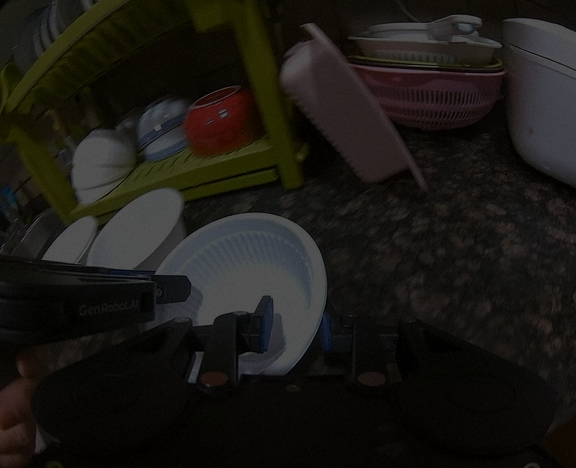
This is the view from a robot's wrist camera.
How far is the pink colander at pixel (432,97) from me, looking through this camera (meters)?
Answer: 0.263 meters
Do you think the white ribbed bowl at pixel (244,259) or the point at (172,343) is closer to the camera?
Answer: the point at (172,343)
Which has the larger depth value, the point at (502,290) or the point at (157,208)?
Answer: the point at (157,208)
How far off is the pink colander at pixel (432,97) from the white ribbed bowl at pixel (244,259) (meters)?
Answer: 0.284 meters
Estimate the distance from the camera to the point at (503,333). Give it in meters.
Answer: 0.139 meters
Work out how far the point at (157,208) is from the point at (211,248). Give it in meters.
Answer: 0.148 meters
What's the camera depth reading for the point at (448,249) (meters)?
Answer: 0.203 meters
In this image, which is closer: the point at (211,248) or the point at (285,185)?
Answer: the point at (211,248)
